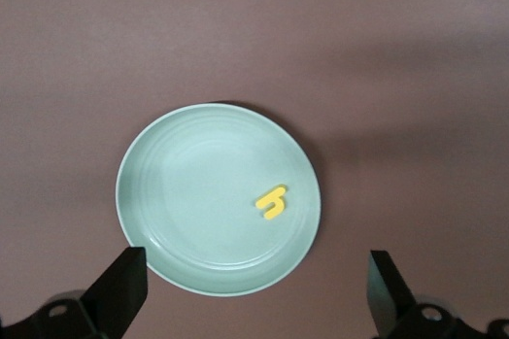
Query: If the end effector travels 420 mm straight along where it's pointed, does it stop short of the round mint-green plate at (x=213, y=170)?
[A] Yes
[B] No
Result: B
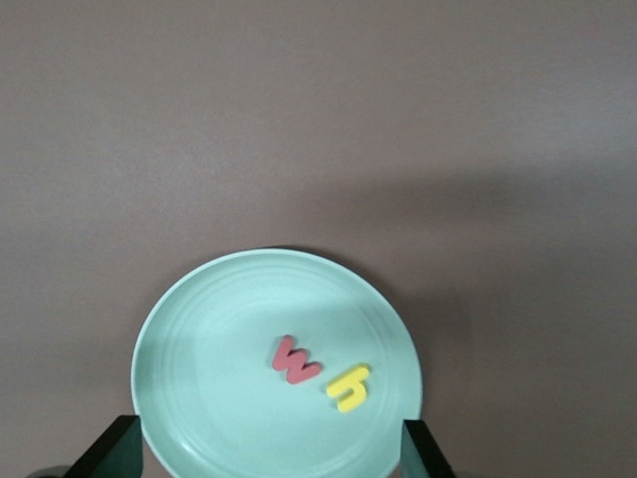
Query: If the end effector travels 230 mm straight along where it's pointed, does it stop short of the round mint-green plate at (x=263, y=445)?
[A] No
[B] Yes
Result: A
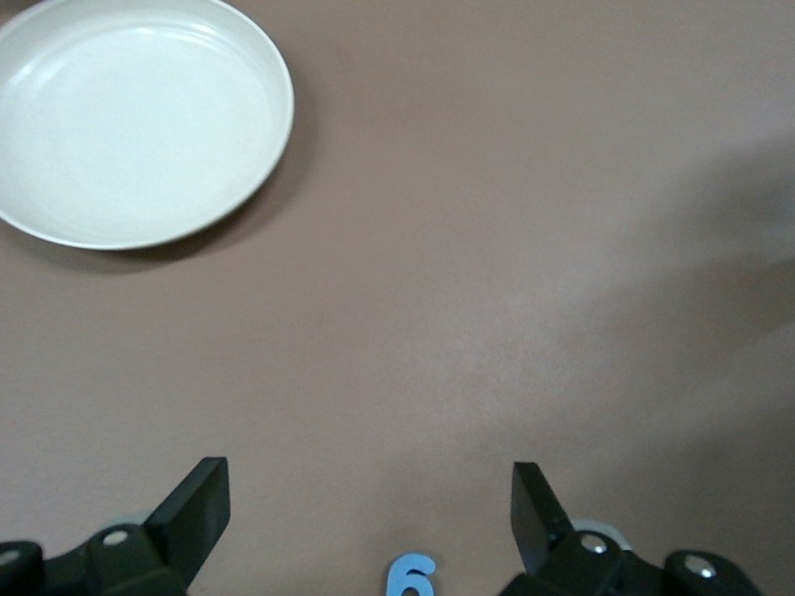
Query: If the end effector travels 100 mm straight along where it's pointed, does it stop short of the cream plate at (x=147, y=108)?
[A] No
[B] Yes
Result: B
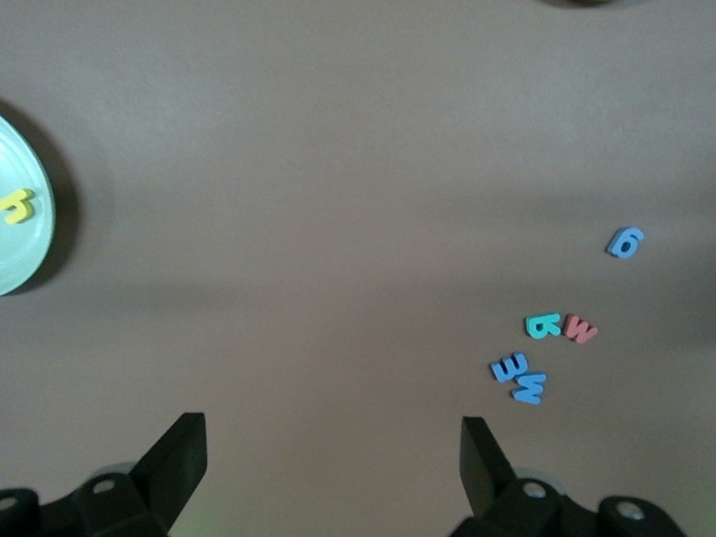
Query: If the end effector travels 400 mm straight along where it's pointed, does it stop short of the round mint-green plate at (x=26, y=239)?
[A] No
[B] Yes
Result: A
